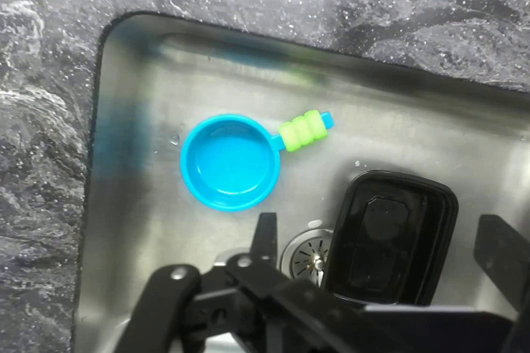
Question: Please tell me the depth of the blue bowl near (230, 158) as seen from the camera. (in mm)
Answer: Along the camera's viewing axis, the blue bowl near (230, 158) is 473mm out.

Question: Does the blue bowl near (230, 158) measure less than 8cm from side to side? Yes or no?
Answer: no

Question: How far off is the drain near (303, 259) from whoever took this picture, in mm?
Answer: The estimated depth of the drain near (303, 259) from the camera is 525mm.

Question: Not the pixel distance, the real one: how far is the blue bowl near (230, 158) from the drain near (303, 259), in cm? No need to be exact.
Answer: Going straight from the blue bowl near (230, 158) to the drain near (303, 259) covers 18cm.

